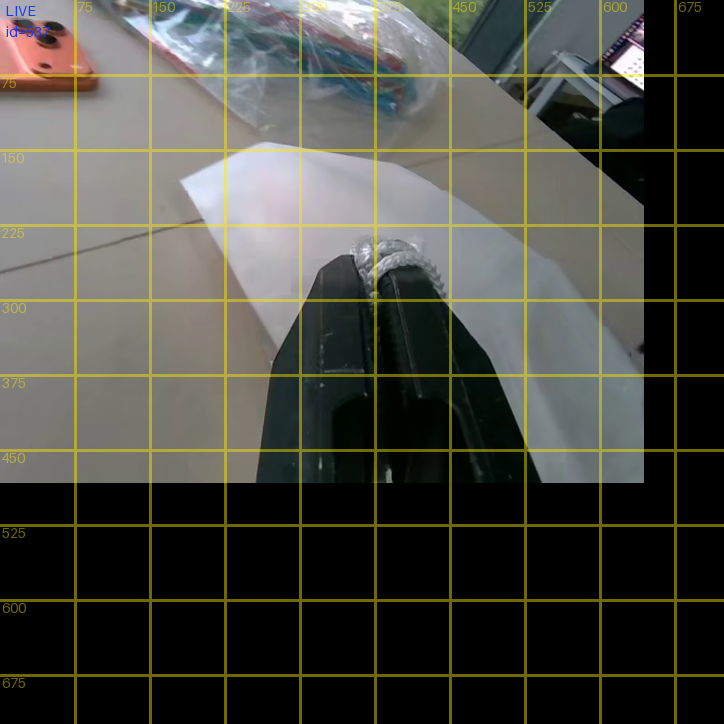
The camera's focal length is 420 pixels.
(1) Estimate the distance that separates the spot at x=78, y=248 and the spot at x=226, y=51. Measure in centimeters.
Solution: 23.2 centimeters.
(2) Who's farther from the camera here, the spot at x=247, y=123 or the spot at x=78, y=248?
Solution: The spot at x=247, y=123.
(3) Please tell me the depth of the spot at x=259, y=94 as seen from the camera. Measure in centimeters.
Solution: 36.9 centimeters.
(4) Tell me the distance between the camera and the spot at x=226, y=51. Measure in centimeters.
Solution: 37.5 centimeters.
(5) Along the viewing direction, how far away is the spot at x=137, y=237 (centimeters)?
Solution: 25.0 centimeters.
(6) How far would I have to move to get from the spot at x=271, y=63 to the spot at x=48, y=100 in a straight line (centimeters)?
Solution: 18.0 centimeters.
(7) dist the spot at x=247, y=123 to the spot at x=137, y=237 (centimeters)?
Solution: 16.1 centimeters.
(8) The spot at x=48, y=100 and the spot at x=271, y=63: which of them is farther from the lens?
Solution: The spot at x=271, y=63.
